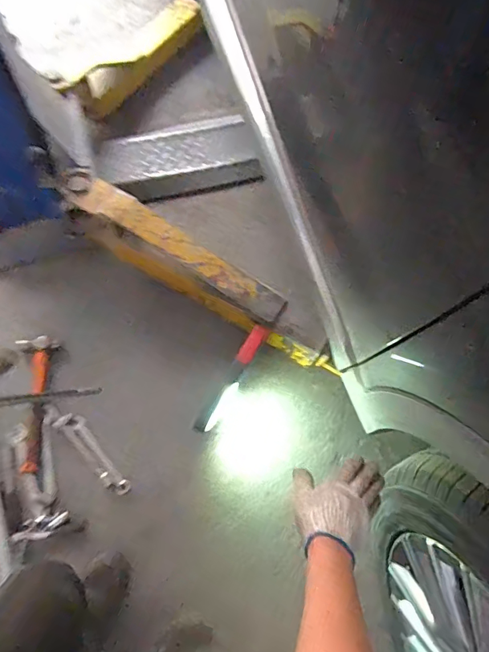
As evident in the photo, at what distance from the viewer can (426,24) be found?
0.733 metres

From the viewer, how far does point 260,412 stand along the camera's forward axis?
3.630 feet

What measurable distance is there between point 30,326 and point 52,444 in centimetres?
31.2

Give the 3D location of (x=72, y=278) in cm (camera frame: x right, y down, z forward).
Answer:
(-45.5, -12.5, 116.5)

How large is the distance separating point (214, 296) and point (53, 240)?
46.3cm

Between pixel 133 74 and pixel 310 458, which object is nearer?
pixel 310 458

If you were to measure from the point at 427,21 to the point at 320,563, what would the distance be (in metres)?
0.835

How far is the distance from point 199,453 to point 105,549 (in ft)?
0.923

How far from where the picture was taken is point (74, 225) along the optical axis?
3.775ft

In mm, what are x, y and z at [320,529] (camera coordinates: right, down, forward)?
(90, 240, 518)

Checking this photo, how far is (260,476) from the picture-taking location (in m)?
1.060

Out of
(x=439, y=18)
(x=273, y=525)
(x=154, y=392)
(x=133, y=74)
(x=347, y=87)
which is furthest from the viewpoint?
(x=133, y=74)

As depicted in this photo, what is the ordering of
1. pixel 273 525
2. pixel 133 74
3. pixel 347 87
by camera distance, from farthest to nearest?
pixel 133 74 > pixel 273 525 > pixel 347 87

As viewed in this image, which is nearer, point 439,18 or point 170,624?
point 439,18

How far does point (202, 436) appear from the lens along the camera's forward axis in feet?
3.426

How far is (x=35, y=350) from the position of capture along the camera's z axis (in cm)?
109.4

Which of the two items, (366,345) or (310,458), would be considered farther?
(310,458)

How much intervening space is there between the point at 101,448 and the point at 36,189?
66.5cm

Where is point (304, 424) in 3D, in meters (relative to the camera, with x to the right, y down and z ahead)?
(0.150, 0.248, 1.110)

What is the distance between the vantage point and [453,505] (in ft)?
1.913

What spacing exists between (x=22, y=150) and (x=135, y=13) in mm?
1139

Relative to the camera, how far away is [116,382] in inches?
43.53

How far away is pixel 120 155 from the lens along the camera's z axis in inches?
52.84
